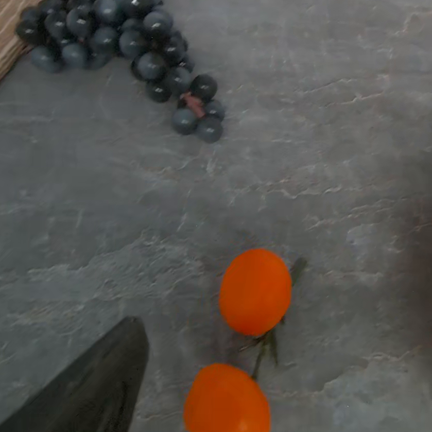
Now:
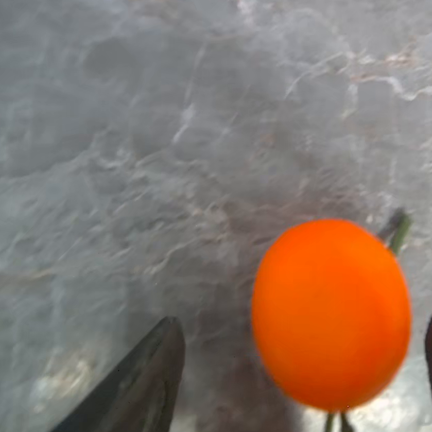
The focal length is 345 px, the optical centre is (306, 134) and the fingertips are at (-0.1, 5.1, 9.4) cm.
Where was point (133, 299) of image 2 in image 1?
[157, 307]
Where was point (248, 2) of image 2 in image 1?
[211, 167]
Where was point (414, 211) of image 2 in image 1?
[303, 253]
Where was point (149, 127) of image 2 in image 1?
[167, 225]
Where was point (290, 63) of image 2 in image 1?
[231, 189]
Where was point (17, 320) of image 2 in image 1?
[102, 320]
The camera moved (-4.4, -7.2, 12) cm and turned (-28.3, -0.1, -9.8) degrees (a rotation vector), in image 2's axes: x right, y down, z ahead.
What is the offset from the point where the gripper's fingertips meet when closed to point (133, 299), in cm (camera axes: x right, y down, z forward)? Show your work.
Same point in image 1: (157, 307)
Lens distortion: small
Without the rotation = (157, 307) rotated by (28.3, 0.1, 9.8) degrees = (160, 100)
Disparity in y = 100 - 299 = -199 px
Pixels from centre = 100 - 134 = -34 px
Depth = (focal length · move down - pixels from centre · move ahead) / disparity = (345 · (-7.2) - (-34) · 12) / (-199) = (-2484 - (-408)) / (-199) = -2076 / (-199) = 10.4 cm
Right of the camera ≈ -5.2 cm
Down from the camera ≈ 4.6 cm
From the fingertips = (right, down, depth) - fingertips = (-5.2, 4.6, 10.4) - (-0.1, 5.1, 9.4) = (-5.1, -0.5, 1.0) cm
Is that point where the fingertips would close? no
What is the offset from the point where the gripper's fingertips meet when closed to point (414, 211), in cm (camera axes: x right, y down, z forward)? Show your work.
Same point in image 1: (303, 253)
Lens distortion: small
Without the rotation = (303, 253) rotated by (28.3, 0.1, 9.8) degrees = (299, 76)
Disparity in y = 76 - 211 = -135 px
Pixels from centre = 76 - 134 = -58 px
Depth = (focal length · move down - pixels from centre · move ahead) / disparity = (345 · (-7.2) - (-58) · 12) / (-135) = (-2484 - (-696)) / (-135) = -1788 / (-135) = 13.2 cm
Right of the camera = (x - centre x) · depth / focal length = (414 - 306) · 13.2 / 345 = 4.1 cm
Down from the camera = (y - centre y) · depth / focal length = (211 - 134) · 13.2 / 345 = 2.9 cm
From the fingertips = (right, down, depth) - fingertips = (4.1, 2.9, 13.2) - (-0.1, 5.1, 9.4) = (4.2, -2.2, 3.8) cm
Is that point where the fingertips would close? no
